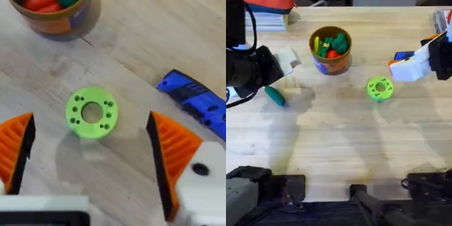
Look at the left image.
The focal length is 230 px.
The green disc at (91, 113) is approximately 9 cm in width.
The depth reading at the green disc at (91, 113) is 41 cm.
